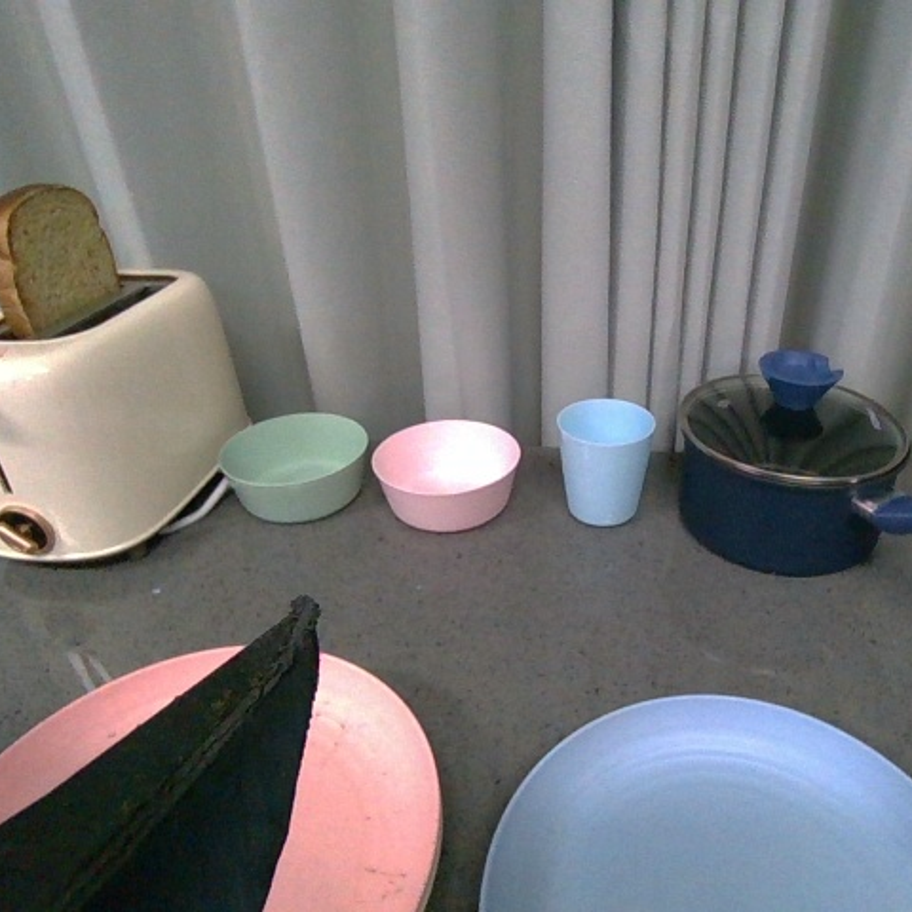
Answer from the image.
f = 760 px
Specify the displacement of the fingertips to the light blue plate at (x=734, y=819), resolved along the gripper's left-right, up-down and forward-back axes.
Answer:
7.7 centimetres to the right / 27.0 centimetres down / 16.0 centimetres forward
How far should the fingers shift up or down, in the wrist frame, to be in line with the pink plate at (x=365, y=779)?
Answer:
25.7 centimetres down
How far forward until the jaws are level with the pink plate at (x=365, y=779)?
Answer:
17.2 centimetres
Sideways adjustment for the pink plate at (x=365, y=779)?
Answer:
10.8 centimetres to the left
